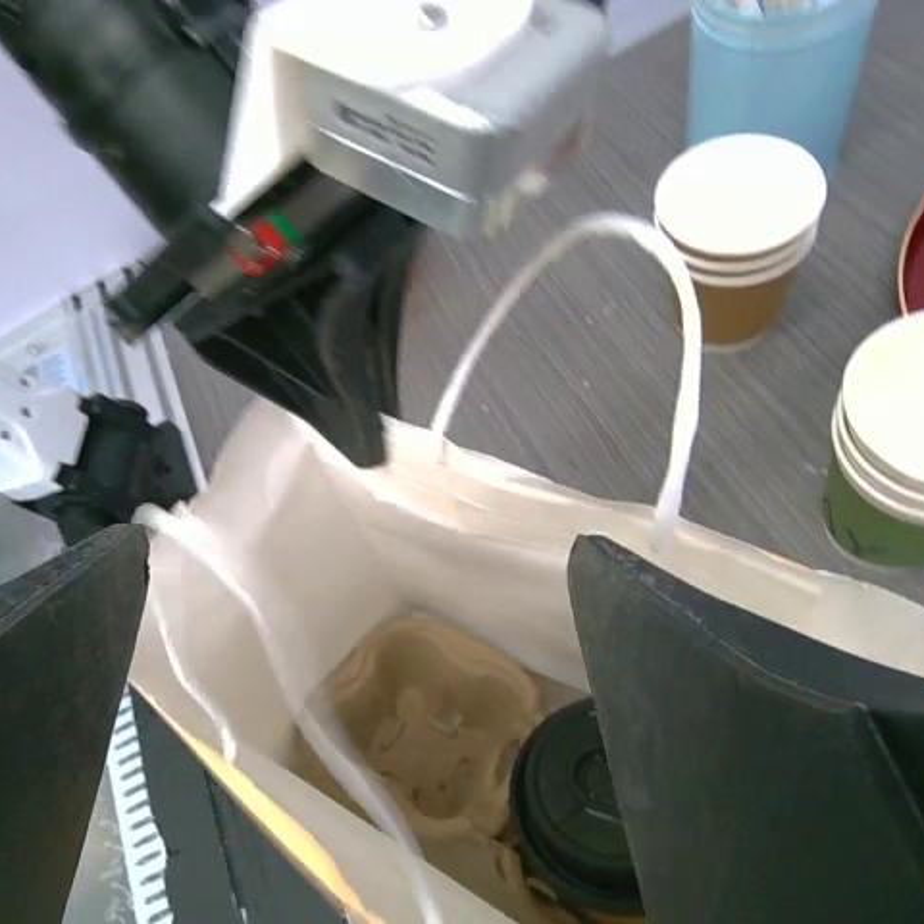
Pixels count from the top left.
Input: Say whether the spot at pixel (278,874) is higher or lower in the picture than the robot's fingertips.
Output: Lower.
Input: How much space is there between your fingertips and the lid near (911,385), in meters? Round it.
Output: 0.29 m.
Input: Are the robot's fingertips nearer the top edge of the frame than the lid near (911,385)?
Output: No.
